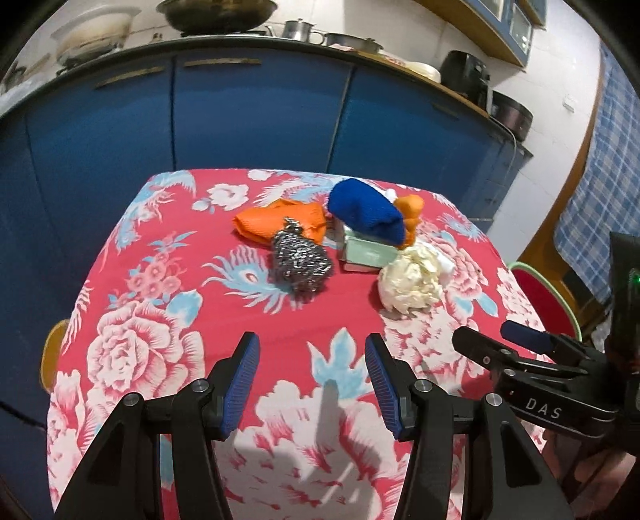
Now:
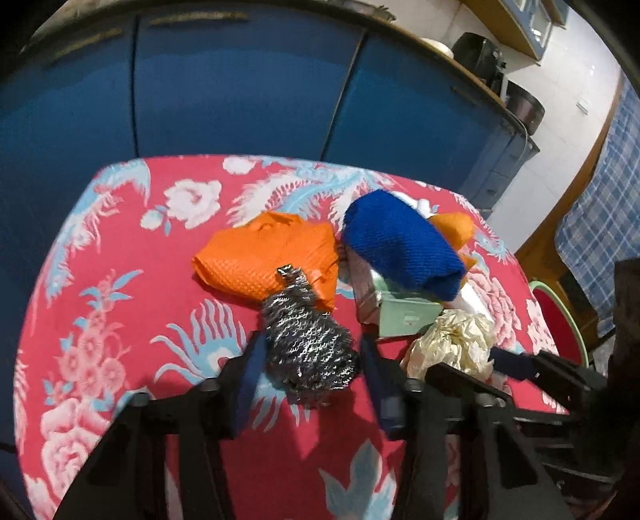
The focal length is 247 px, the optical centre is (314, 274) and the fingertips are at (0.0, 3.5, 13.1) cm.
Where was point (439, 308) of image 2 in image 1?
[394, 250]
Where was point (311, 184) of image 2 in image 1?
[312, 186]
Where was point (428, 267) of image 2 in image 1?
[375, 216]
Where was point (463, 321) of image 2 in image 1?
[416, 250]
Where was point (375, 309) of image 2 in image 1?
[344, 246]
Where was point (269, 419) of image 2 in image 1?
[275, 307]
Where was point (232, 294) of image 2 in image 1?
[257, 241]
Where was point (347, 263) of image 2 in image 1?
[334, 230]
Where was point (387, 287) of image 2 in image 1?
[354, 234]
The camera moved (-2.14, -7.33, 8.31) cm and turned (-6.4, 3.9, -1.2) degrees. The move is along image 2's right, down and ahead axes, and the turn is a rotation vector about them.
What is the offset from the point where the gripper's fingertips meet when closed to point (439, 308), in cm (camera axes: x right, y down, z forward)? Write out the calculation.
In image 1: (394, 250)
Lens distortion: large, but it has little effect on this depth
With the camera's turn undone = (394, 250) rotated by (6.4, -3.9, 1.2) degrees = (378, 224)
Disparity in y = 224 − 308 = -84 px
Pixels from centre = 224 − 274 = -50 px
Depth = (focal length × move down − pixels from centre × move ahead) / disparity = (247 × (-7.33) − (-50) × 8.31) / (-84) = (-1810.51 − (-415.5)) / (-84) = -1395.01 / (-84) = 16.6 cm
Right of the camera ≈ 9.3 cm
Down from the camera ≈ 2.5 cm
From the fingertips = (right, down, depth) − fingertips = (9.3, 2.5, 16.6) − (0.0, 3.5, 13.1) = (9.3, -1.0, 3.5) cm
Between the fingers? no
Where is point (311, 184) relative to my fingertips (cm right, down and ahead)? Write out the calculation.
In image 1: (312, 186)
Lens distortion: small
With the camera's turn undone = (312, 186) rotated by (6.4, -3.9, 1.2) degrees = (297, 153)
Disparity in y = 153 − 184 = -31 px
Pixels from centre = 153 − 274 = -121 px
Depth = (focal length × move down − pixels from centre × move ahead) / disparity = (247 × (-7.33) − (-121) × 8.31) / (-31) = (-1810.51 − (-1005.51)) / (-31) = -805 / (-31) = 26.0 cm
Right of the camera ≈ -0.3 cm
Down from the camera ≈ -9.9 cm
From the fingertips = (right, down, depth) − fingertips = (-0.3, -9.9, 26.0) − (0.0, 3.5, 13.1) = (-0.3, -13.4, 12.9) cm
Between the fingers? no
